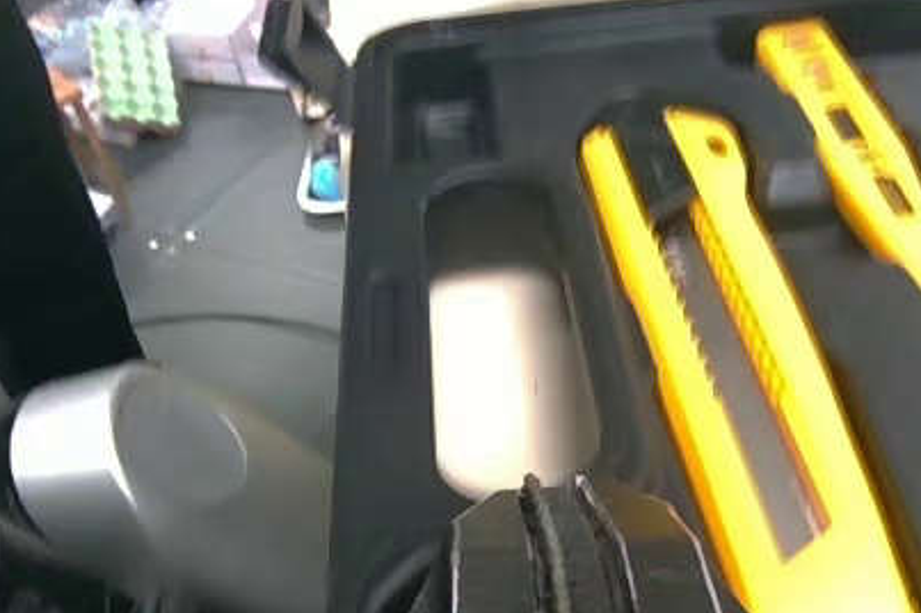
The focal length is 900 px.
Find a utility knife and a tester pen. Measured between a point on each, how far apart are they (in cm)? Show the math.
Utility knife: pixel (741, 383), depth ≈ 14.8 cm
Tester pen: pixel (874, 152), depth ≈ 18.4 cm
Difference in the image plane ≈ 6.1 cm
Depth difference = 18.4 − 14.8 = 3.6 cm
Straight-line distance = √(difference in the image plane² + depth difference²) = √(6.1² + 3.6²) = 7.1 cm
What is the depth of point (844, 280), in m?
0.16
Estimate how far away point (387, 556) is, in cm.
12.5
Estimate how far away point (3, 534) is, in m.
0.24
